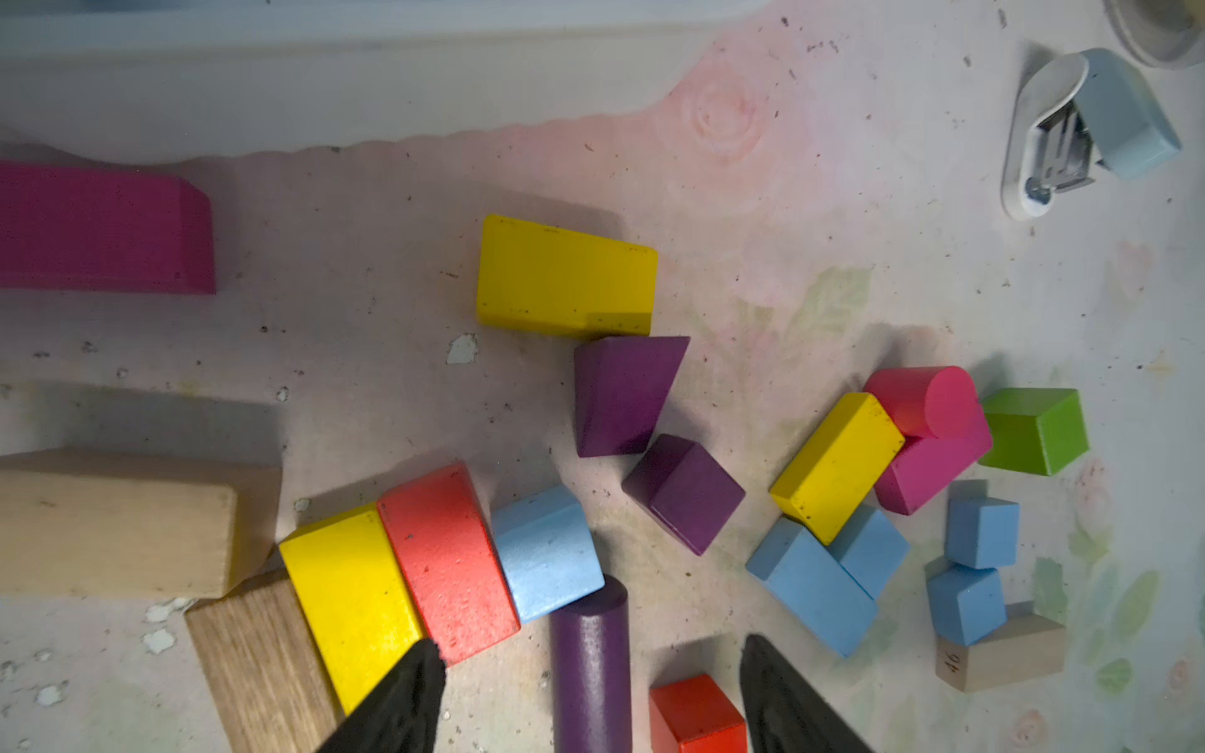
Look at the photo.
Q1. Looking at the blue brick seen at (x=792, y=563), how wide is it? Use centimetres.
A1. About 2.9 cm

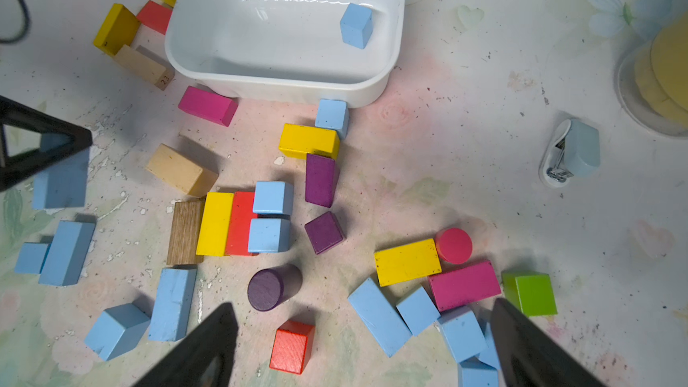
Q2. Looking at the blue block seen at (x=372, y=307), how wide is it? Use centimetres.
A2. About 2.9 cm

